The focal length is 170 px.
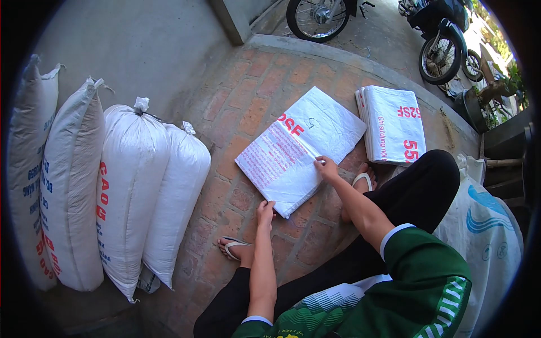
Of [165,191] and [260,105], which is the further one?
[260,105]

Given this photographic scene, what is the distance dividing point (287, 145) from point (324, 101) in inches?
11.16

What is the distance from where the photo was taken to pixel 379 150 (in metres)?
0.553

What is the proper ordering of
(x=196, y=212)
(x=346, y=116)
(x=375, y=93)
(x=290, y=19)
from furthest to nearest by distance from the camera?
(x=290, y=19) → (x=196, y=212) → (x=346, y=116) → (x=375, y=93)

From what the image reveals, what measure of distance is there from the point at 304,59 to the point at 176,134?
0.760 meters

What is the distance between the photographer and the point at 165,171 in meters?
0.508

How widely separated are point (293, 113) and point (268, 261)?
610mm

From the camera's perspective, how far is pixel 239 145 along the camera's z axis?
2.605 ft

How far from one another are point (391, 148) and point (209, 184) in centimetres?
81.0

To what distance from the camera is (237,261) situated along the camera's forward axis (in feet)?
2.239

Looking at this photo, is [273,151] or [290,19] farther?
[290,19]

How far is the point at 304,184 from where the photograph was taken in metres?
0.666

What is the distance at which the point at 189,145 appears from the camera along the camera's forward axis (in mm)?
569

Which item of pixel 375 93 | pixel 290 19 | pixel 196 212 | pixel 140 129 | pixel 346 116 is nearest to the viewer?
pixel 140 129

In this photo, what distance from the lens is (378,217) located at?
1.126ft

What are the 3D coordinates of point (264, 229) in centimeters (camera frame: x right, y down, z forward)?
(-2.9, 20.6, 55.4)

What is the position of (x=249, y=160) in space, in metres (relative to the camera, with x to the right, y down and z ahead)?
(-0.098, -0.029, 0.734)

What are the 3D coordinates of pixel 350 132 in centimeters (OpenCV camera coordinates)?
(33.9, -15.5, 69.5)

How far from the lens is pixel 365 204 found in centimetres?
39.4

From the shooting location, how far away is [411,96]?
53.5 cm

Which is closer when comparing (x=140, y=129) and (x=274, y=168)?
(x=140, y=129)

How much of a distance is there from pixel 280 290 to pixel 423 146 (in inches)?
32.03

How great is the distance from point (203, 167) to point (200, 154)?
0.176 feet
